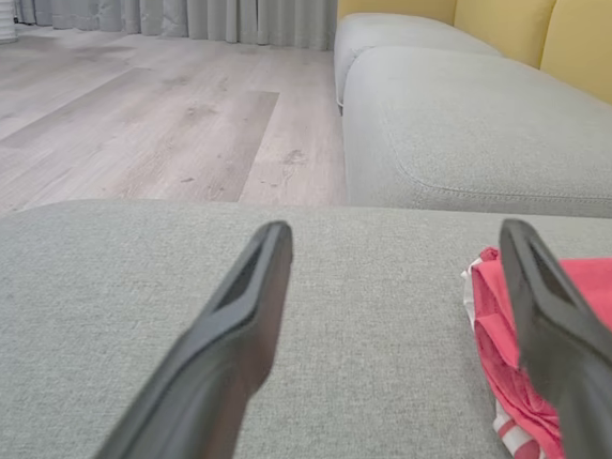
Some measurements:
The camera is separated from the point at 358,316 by 303 mm.
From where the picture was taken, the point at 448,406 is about 242 mm away.
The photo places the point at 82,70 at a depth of 2530 mm.
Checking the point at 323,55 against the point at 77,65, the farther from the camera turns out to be the point at 323,55.
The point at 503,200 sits 603 mm from the camera.
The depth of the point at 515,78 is 1155 mm.
